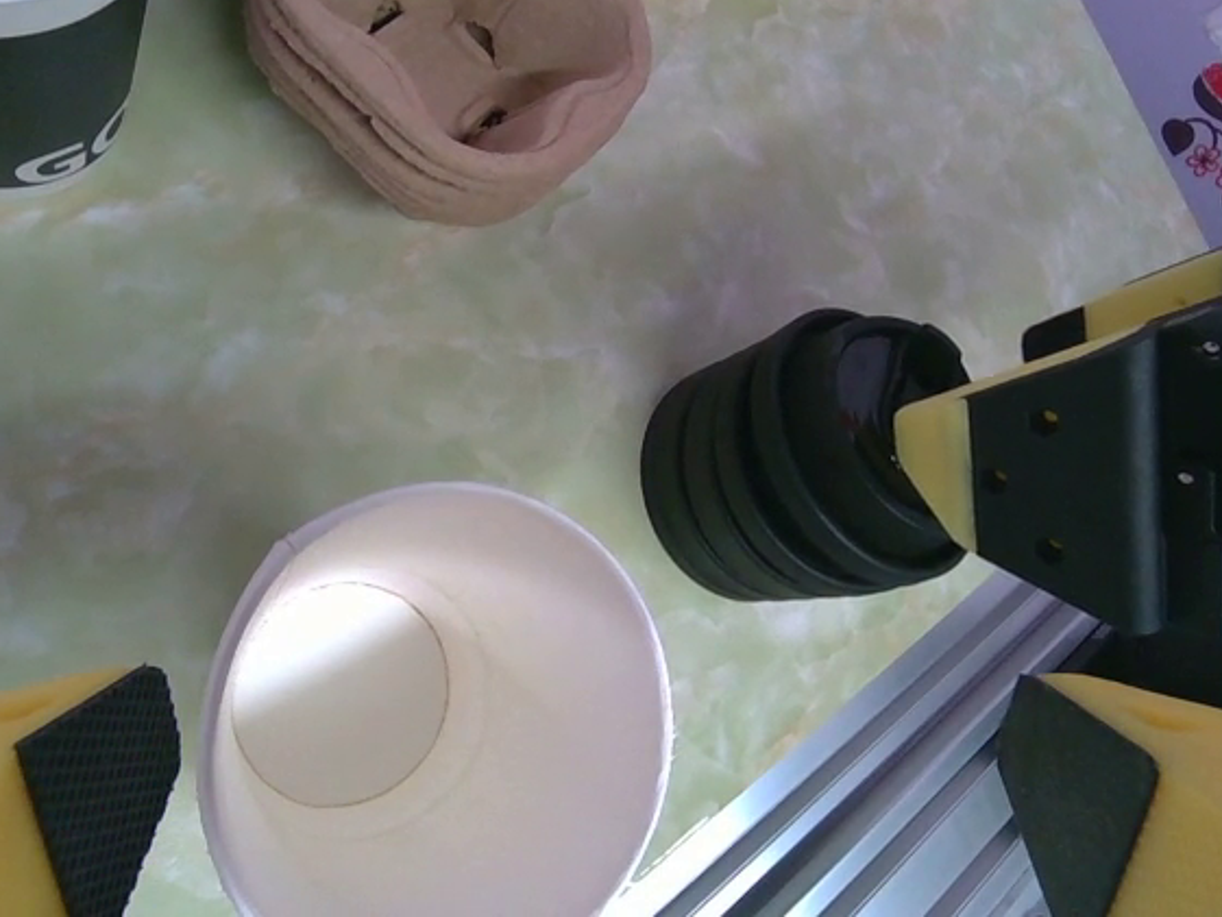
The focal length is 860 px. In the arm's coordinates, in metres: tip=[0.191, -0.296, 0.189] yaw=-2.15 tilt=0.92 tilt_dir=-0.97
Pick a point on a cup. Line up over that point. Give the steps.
Cup: pixel (5, 79)
Spot straight below the gripper: (314, 667)
Gap right in the picture ~ -0.089 m
Gap up in the picture ~ 0.116 m
Picture right, in the arm's axes = (cos(yaw), sin(yaw)) = (cos(-2.15), sin(-2.15)) = (-0.547, -0.837)
Picture up, in the arm's axes = (-sin(yaw), cos(yaw)) = (0.837, -0.547)
Move = gap right * picture right + gap up * picture up = -0.089 * (-0.547, -0.837) + 0.116 * (0.837, -0.547) = (0.146, 0.011) m
Target = tip + move = (0.191, -0.296) + (0.146, 0.011) = (0.337, -0.285) m
Distance to move = sqrt(0.146**2 + 0.011**2) = 0.146 m
Lined up before moving (within 0.02 m)? 0.146 >= 0.02, so no
